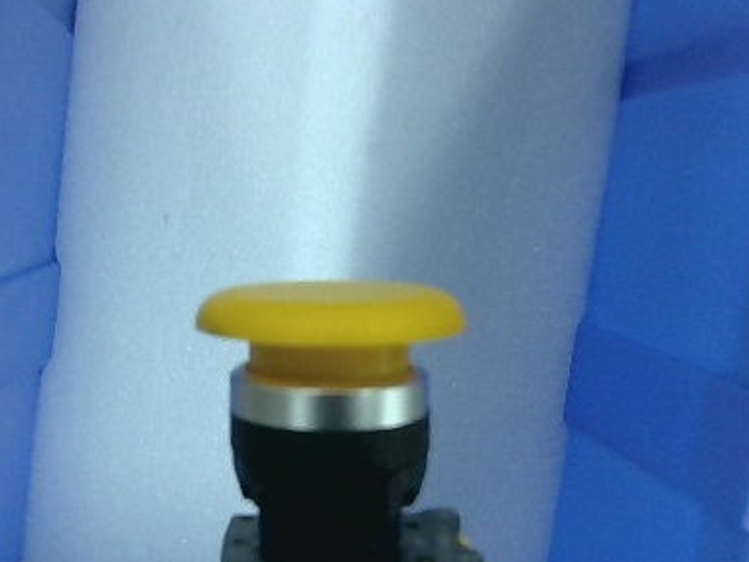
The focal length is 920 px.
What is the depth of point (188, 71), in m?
0.290
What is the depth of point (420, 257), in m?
0.298
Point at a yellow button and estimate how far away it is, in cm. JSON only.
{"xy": [314, 332], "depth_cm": 12.8}
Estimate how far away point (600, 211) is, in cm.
29.7
